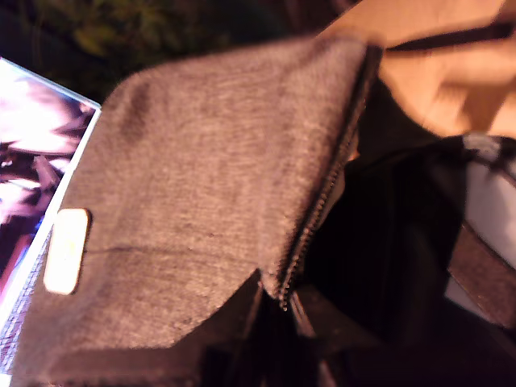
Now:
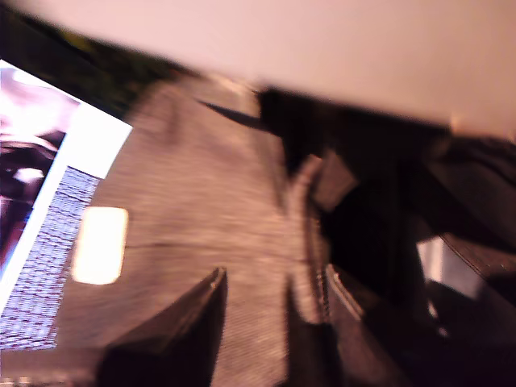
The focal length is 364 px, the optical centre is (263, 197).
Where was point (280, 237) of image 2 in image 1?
[237, 236]
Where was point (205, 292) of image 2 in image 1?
on the gripper
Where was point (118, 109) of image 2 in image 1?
hidden
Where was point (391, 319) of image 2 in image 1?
on the gripper
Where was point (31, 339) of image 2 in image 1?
hidden
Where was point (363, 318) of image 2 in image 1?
on the gripper
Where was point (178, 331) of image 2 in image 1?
on the gripper
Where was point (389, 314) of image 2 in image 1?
on the gripper
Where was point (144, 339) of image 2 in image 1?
on the gripper
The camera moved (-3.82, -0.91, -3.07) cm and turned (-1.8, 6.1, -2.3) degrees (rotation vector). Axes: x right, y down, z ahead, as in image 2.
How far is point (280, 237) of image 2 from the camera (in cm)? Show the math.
In image 1: (237, 236)
Lens distortion: small
Without the rotation = (237, 236) rotated by (1.8, -6.1, 2.3) degrees = (196, 223)
Shift in x = 196 − 280 = -84 px
Pixels from centre = 196 − 263 = -67 px
Depth = (focal length × move right − pixels from centre × move ahead) ÷ shift = (364 × (-3.82) − (-67) × (-3.07)) ÷ (-84) = (-1390.48 − 205.69) ÷ (-84) = -1596.17 ÷ (-84) = 19.0 cm
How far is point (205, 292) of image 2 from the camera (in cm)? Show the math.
In image 1: it moves with the camera, so can't triangulate
Depth ≈ 10.9 cm
